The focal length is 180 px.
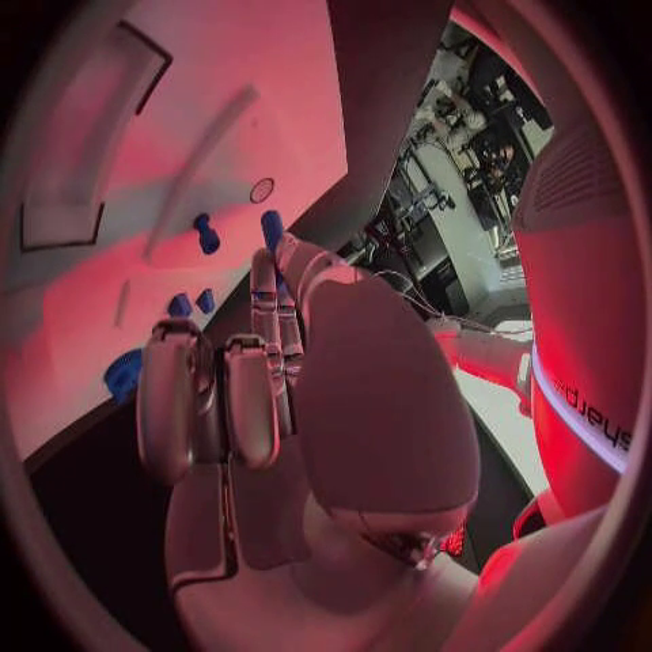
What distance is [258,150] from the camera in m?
0.091

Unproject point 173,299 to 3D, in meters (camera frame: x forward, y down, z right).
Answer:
(0.140, -0.020, -0.142)

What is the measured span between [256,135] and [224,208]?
49 millimetres

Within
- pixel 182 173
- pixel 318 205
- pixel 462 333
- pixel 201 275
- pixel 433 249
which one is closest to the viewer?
pixel 182 173

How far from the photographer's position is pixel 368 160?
0.692 ft

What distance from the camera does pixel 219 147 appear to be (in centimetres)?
7.0

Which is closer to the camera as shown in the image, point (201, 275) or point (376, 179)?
point (201, 275)

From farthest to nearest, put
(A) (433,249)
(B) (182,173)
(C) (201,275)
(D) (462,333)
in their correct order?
(A) (433,249) → (D) (462,333) → (C) (201,275) → (B) (182,173)

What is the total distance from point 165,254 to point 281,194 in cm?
10.7

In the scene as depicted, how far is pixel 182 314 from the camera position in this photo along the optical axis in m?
0.143

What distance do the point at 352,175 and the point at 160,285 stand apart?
0.822 feet

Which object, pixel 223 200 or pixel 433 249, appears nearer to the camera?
pixel 223 200

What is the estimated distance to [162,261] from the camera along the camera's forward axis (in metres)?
0.098

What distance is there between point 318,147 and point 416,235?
148.9 centimetres

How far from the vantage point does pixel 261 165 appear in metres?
0.104

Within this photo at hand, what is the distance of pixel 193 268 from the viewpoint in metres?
0.136

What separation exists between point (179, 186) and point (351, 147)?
17.0 centimetres

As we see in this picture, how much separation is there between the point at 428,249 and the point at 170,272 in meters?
1.638

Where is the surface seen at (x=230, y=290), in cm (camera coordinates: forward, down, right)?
(24.6, -4.2, -13.3)

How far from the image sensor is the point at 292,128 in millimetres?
96

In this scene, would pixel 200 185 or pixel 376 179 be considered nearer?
pixel 200 185

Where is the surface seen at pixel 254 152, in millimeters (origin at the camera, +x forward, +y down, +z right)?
(91, -87, -42)

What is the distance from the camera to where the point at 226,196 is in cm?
10.2
